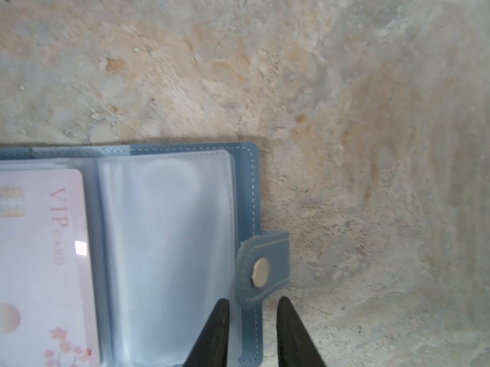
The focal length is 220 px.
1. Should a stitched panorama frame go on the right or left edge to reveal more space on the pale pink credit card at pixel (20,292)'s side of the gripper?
left
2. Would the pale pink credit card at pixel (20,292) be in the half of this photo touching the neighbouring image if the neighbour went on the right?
no
